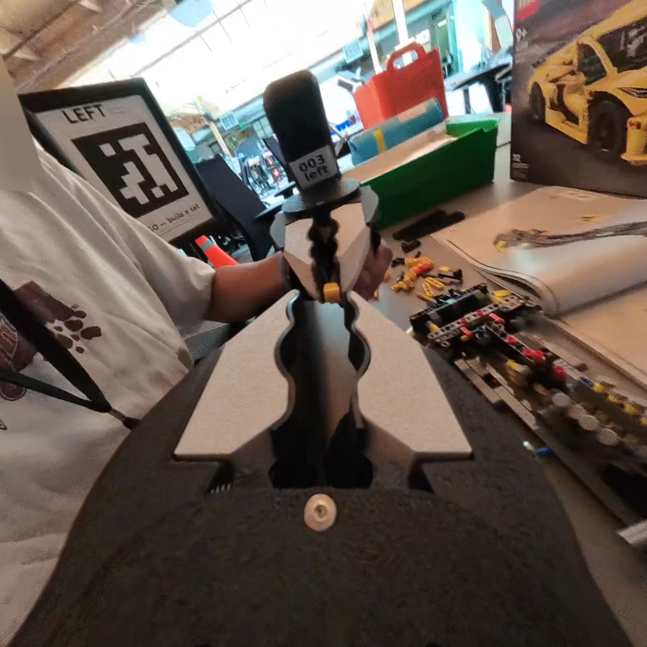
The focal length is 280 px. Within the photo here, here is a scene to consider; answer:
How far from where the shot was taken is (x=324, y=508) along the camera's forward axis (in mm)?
52

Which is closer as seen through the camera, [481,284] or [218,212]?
[481,284]

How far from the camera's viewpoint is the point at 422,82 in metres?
1.16

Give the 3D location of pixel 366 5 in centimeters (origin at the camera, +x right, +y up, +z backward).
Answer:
(72.4, 529.5, -458.9)

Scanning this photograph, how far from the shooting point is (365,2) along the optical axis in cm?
457.7

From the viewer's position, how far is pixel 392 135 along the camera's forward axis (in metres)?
1.12

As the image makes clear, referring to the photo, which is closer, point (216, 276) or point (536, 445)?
point (536, 445)

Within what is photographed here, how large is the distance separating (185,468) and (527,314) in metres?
0.28

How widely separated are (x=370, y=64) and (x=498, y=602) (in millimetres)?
6718

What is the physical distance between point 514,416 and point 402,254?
0.32 meters

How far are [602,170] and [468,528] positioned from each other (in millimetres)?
511

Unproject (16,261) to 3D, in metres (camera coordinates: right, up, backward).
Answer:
(-0.271, 0.054, -0.247)

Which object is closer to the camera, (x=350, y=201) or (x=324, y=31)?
(x=350, y=201)

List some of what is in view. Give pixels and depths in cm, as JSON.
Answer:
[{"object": "chassis", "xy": [470, 317], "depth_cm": 25.4}]

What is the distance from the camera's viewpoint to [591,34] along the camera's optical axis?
1.021ft

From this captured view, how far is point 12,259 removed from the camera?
0.24 metres

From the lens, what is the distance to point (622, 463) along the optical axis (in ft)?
0.48

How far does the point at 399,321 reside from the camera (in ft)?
1.09
